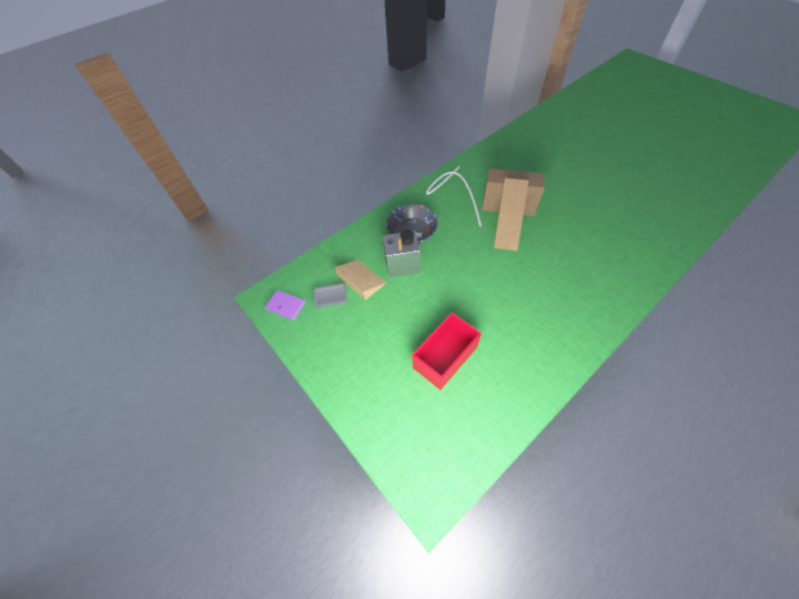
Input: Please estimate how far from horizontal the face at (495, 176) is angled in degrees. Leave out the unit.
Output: 1
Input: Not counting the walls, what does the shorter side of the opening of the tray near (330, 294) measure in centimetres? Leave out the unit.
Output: 4.1
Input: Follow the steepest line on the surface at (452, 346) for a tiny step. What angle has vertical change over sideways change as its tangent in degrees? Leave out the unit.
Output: 0
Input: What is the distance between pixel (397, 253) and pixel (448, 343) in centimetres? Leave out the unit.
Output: 21.8
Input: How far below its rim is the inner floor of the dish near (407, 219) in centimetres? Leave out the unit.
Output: 2.9
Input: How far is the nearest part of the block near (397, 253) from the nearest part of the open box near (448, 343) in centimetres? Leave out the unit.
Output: 15.7
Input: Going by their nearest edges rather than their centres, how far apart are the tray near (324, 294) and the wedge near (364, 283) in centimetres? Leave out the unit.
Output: 0.8
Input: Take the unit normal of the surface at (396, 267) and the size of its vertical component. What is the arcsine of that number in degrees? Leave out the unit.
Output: 0
